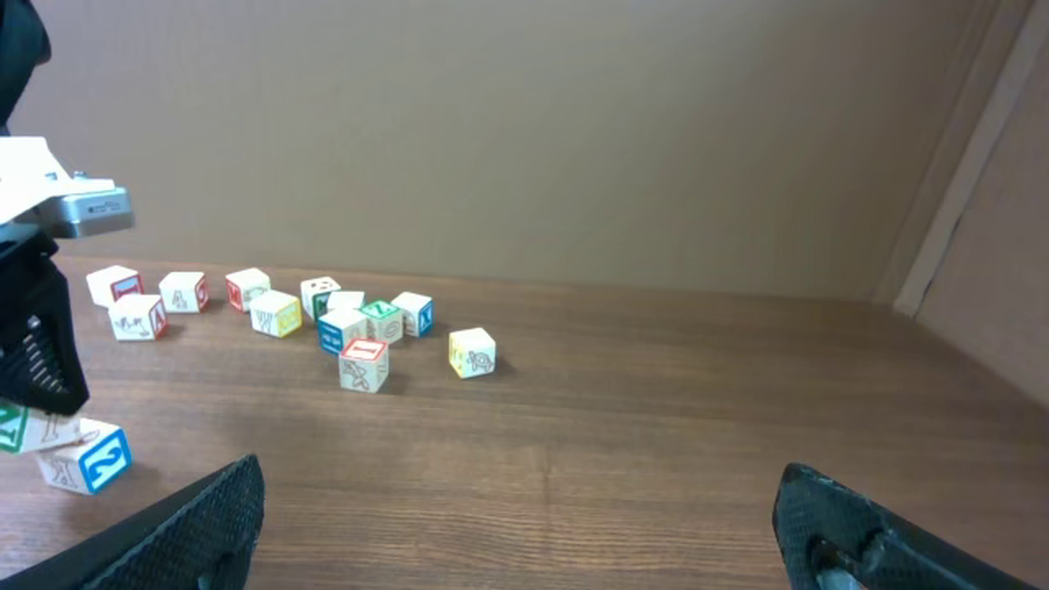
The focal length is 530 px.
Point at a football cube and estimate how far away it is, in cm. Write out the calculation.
Pixel: (136, 312)
Edge pixels: (138, 294), (138, 340)
Apparent span = 340 - 294 = 46 px
True span ≈ 4.0 cm
Distance = focal length * true span / apparent span = 530 * 4.0 / 46 = 46.1 cm
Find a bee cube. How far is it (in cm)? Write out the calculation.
Pixel: (246, 281)
Edge pixels: (229, 301), (259, 271)
Apparent span = sqrt((259 - 229)^2 + (301 - 271)^2) = 42 px
True span ≈ 4.0 cm
Distance = focal length * true span / apparent span = 530 * 4.0 / 42 = 50.5 cm
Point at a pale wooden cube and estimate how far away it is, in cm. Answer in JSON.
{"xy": [82, 466], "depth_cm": 29.5}
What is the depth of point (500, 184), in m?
0.60
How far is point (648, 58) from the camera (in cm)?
55.1
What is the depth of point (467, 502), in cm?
32.6
